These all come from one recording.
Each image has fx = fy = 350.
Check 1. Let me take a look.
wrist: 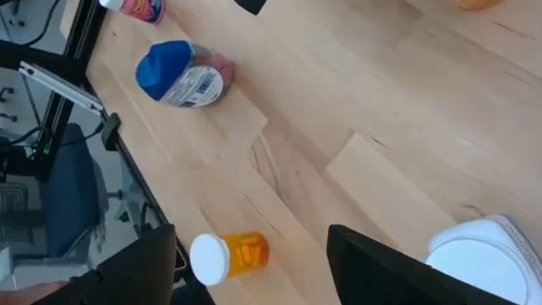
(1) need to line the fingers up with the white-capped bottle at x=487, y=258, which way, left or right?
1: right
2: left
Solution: 1
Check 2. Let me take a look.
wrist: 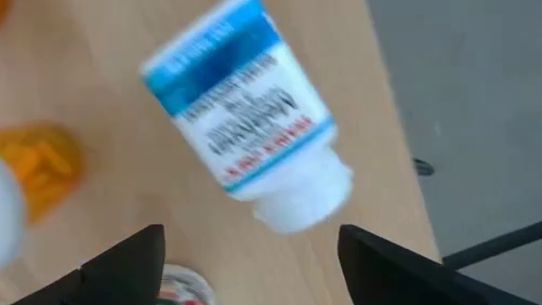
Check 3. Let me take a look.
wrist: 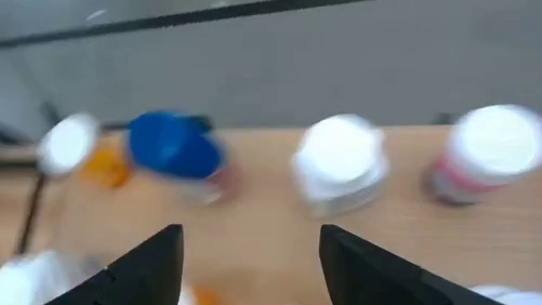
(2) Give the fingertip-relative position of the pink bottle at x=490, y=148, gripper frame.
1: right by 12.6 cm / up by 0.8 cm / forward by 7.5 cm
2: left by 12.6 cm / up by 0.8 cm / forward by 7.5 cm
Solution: 1
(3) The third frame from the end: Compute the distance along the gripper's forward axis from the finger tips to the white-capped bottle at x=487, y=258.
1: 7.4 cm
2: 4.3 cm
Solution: 2
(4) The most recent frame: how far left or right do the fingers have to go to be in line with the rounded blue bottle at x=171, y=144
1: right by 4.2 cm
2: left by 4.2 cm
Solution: 2
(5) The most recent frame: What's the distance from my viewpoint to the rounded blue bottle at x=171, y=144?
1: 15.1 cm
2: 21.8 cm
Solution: 2
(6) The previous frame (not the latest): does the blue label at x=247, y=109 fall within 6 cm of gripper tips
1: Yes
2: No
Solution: 1
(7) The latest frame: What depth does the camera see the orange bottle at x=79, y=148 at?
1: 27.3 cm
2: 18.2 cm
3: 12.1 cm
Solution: 1
